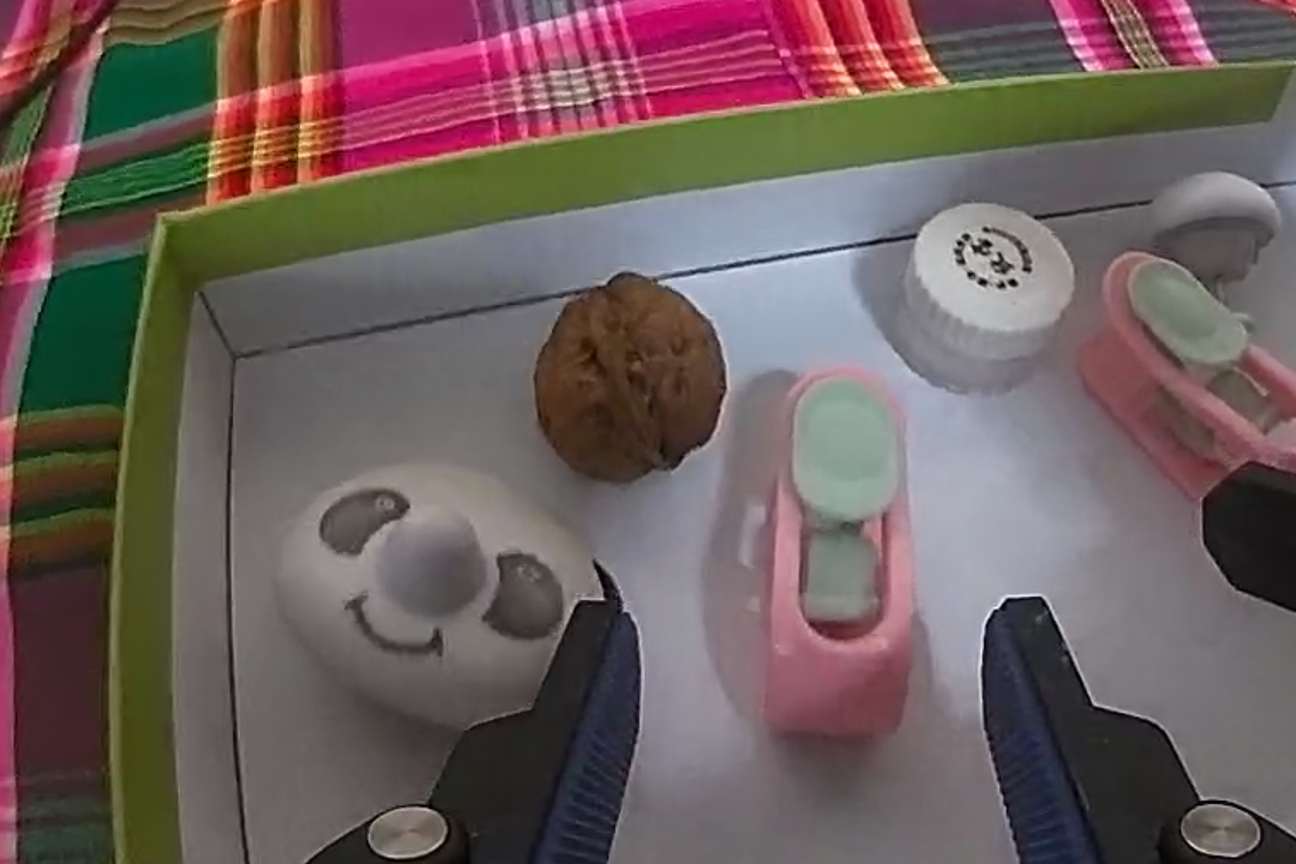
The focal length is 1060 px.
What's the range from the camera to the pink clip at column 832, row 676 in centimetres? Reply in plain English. Close to 12.4 centimeters.
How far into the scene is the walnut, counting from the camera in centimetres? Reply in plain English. Looks like 14.4 centimeters.
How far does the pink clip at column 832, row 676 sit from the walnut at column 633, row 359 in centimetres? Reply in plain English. roughly 5.1 centimeters
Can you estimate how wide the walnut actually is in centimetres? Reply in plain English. It measures about 2.7 centimeters.
